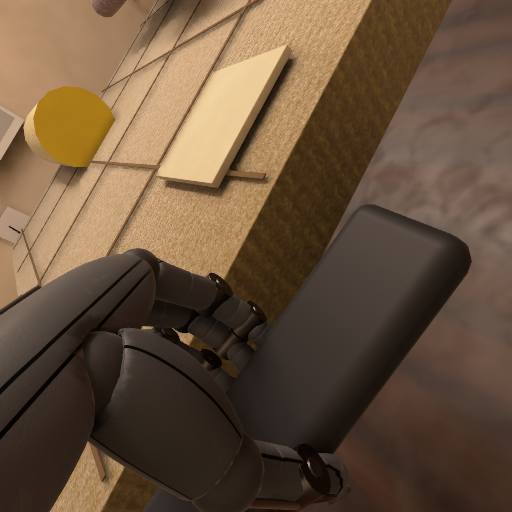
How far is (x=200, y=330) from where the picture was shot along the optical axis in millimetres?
161

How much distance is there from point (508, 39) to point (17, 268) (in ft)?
6.195

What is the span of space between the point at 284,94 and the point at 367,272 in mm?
533

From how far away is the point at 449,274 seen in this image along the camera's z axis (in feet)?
0.380

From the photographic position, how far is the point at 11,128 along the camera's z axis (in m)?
2.568

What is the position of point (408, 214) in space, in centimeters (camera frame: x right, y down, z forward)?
(11.6, -3.2, 28.7)

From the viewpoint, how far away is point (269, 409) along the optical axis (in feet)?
0.442

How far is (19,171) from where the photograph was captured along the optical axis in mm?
2805

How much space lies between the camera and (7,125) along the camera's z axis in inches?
100.50

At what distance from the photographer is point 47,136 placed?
1.413 metres

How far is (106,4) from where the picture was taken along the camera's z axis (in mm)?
1663

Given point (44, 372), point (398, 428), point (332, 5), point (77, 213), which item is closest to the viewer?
point (44, 372)

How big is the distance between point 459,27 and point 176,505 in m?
0.409

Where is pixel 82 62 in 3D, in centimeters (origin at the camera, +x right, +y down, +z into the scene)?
(-132.4, -147.6, 287.5)

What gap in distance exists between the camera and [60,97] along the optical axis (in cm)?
140.9

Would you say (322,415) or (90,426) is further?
(322,415)

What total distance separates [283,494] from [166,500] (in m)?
0.078

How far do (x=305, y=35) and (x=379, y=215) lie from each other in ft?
1.996

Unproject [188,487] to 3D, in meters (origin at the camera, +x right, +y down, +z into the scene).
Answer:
(-0.014, 0.048, 0.079)

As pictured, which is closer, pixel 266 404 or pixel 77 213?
pixel 266 404

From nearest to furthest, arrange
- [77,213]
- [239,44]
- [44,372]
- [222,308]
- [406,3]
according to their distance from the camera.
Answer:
[44,372] → [222,308] → [406,3] → [239,44] → [77,213]

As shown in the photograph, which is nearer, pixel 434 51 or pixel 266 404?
pixel 266 404

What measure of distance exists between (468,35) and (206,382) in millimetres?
374
